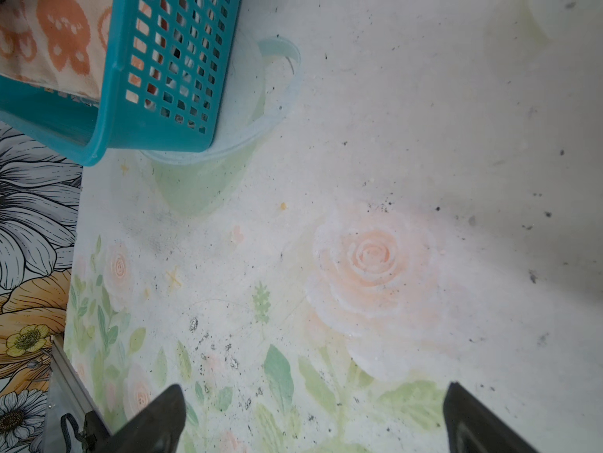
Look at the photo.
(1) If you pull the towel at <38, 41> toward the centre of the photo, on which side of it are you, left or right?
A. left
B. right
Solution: B.
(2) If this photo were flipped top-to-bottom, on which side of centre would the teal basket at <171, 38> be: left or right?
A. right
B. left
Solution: B.
